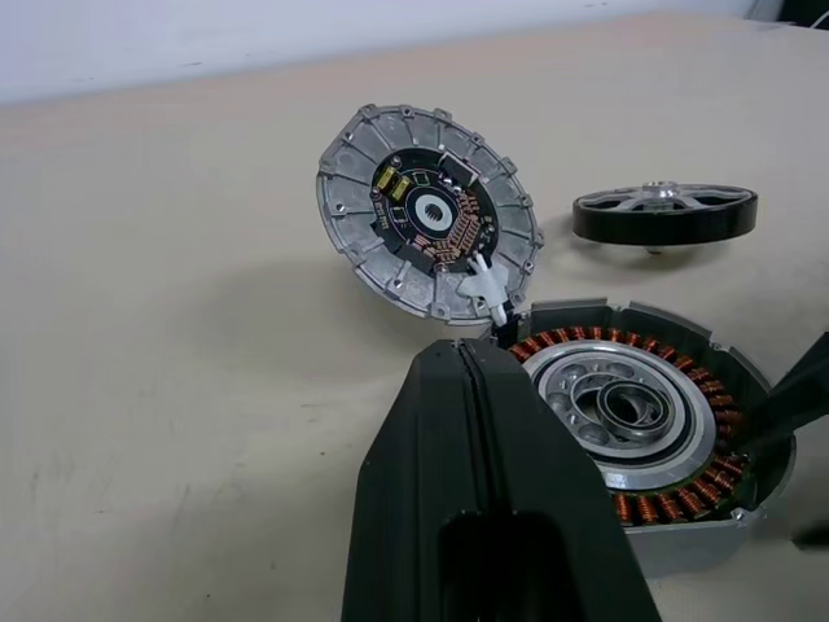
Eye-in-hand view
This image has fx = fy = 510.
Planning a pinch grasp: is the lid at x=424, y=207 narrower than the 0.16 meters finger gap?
yep

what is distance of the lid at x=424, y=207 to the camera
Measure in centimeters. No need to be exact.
18

